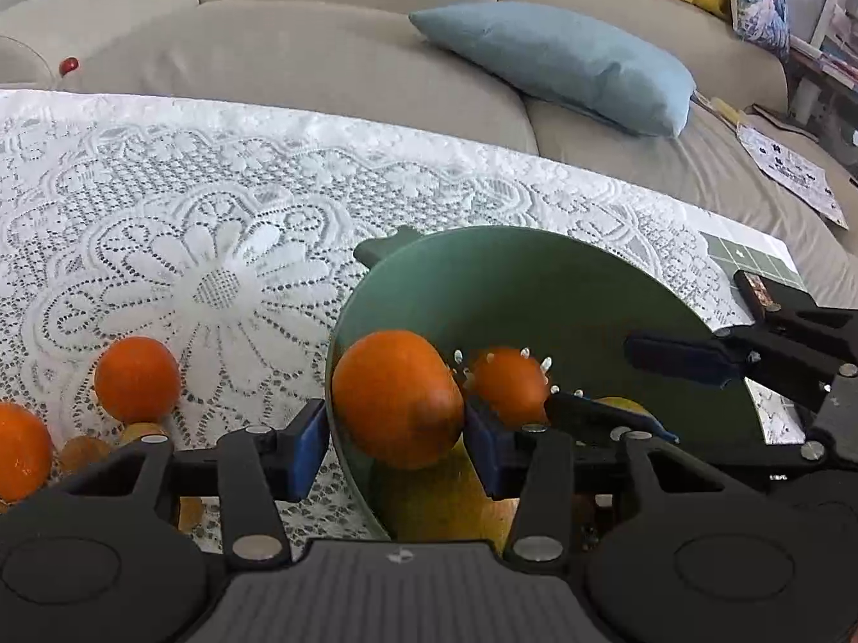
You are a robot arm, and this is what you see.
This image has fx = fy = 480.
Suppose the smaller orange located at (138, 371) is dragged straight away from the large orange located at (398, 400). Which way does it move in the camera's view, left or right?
left
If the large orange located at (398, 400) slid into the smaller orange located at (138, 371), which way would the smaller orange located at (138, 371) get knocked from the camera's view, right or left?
left
